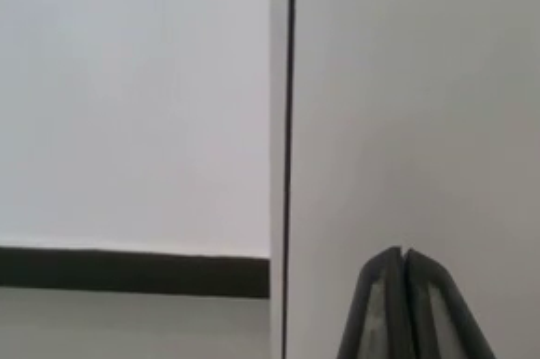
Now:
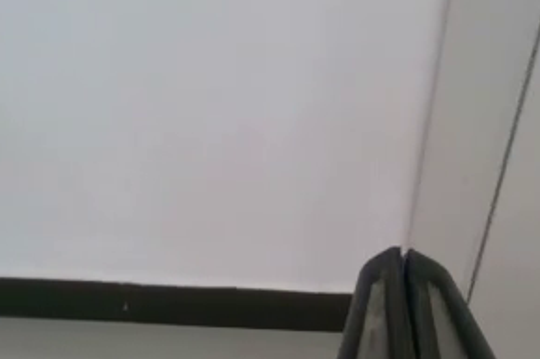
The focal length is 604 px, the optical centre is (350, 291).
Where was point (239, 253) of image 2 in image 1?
[88, 213]
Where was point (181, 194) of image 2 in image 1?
[8, 147]
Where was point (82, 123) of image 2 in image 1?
out of view
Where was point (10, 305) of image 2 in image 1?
out of view
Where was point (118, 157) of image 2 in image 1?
out of view
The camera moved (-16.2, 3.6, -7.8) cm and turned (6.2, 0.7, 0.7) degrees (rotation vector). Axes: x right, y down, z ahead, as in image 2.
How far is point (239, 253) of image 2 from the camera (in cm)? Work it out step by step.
Match in image 1: (88, 213)
Lens distortion: small
Without the rotation = (88, 213) rotated by (-6.2, -0.7, -0.7) degrees = (81, 282)
Shift in x = 81 - 239 = -158 px
Pixels from centre = 81 - 350 = -269 px
Depth = (focal length * move right - pixels from centre * move ahead) / shift = (604 * (-16.2) - (-269) * (-7.8)) / (-158) = (-9784.8 - 2098.2) / (-158) = -11883 / (-158) = 75.2 cm
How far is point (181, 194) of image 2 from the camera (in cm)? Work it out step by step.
Match in image 1: (8, 147)
Lens distortion: small
Without the rotation = (8, 147) rotated by (-6.2, -0.7, -0.7) degrees = (4, 218)
Shift in x = 4 - 181 = -177 px
Pixels from centre = 4 - 350 = -346 px
Depth = (focal length * move right - pixels from centre * move ahead) / shift = (604 * (-16.2) - (-346) * (-7.8)) / (-177) = (-9784.8 - 2698.8) / (-177) = -12483.6 / (-177) = 70.5 cm
